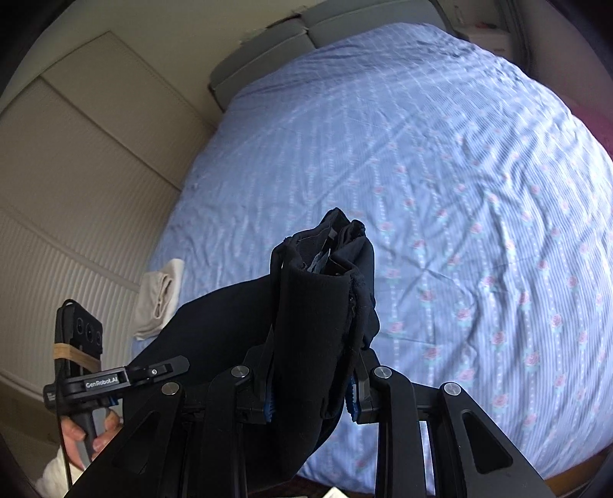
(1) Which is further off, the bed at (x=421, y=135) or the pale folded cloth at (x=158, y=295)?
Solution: the pale folded cloth
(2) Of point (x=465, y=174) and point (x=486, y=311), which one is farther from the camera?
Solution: point (x=465, y=174)
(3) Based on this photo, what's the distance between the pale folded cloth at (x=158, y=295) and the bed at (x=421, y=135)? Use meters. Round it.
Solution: approximately 0.87 m
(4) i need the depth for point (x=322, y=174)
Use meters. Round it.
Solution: approximately 0.55 m
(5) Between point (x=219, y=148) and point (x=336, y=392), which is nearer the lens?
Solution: point (x=336, y=392)
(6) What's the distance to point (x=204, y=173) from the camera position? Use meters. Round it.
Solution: approximately 1.07 m
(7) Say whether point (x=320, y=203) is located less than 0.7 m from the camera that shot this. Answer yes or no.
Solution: yes
